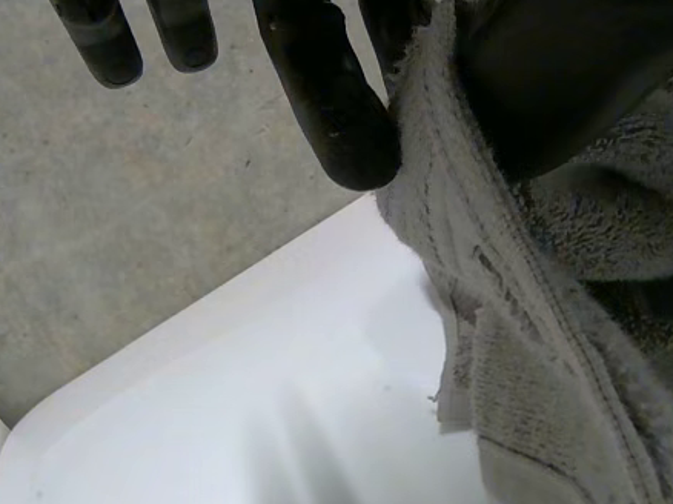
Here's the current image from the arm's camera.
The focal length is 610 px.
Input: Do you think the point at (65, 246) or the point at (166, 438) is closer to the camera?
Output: The point at (166, 438) is closer to the camera.
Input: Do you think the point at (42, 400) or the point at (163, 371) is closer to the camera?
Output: The point at (163, 371) is closer to the camera.
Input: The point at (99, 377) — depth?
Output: Approximately 622 millimeters.
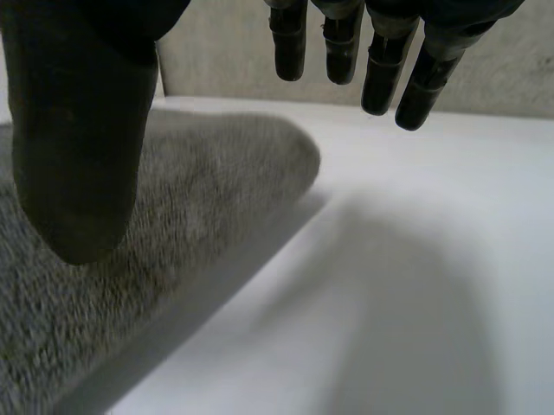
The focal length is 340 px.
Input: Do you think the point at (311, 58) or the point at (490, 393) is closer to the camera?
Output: The point at (490, 393) is closer to the camera.
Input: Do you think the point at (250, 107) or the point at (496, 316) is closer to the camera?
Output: The point at (496, 316) is closer to the camera.
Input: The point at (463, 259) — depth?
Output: Approximately 232 millimeters.
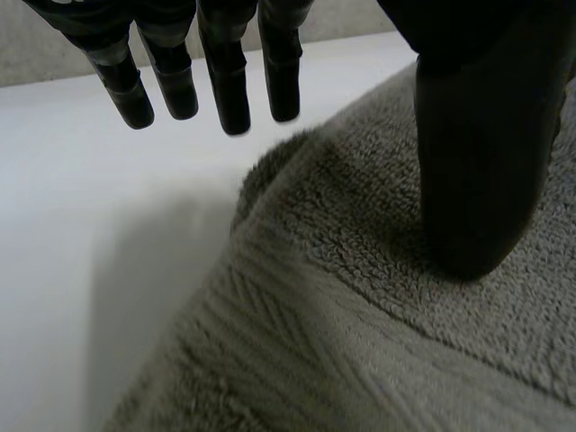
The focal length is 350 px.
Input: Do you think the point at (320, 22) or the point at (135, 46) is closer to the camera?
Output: The point at (135, 46) is closer to the camera.
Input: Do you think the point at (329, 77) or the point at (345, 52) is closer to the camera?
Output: The point at (329, 77) is closer to the camera.
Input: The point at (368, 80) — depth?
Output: Approximately 511 millimeters.
